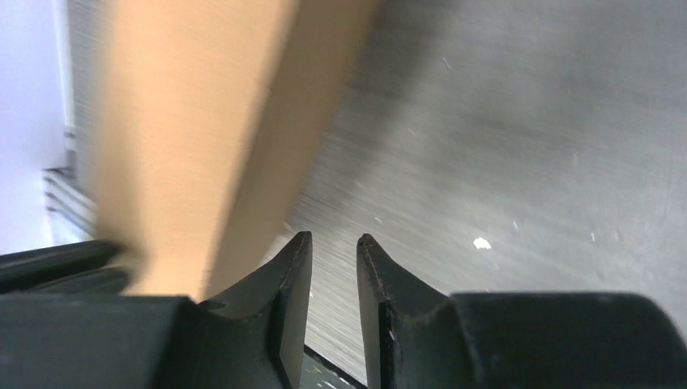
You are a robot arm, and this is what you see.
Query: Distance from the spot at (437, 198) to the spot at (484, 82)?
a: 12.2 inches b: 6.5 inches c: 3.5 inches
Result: c
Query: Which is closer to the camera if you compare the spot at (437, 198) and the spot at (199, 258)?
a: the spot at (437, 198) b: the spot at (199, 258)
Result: b
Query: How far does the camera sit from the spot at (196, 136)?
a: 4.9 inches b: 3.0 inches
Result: a
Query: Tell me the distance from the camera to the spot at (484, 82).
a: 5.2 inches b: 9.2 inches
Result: b
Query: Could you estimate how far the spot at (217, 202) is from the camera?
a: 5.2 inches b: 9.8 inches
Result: a
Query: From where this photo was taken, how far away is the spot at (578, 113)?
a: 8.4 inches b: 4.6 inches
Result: a
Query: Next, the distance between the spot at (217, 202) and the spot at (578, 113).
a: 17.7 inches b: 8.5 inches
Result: b
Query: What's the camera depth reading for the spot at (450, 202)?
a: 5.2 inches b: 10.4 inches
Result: b
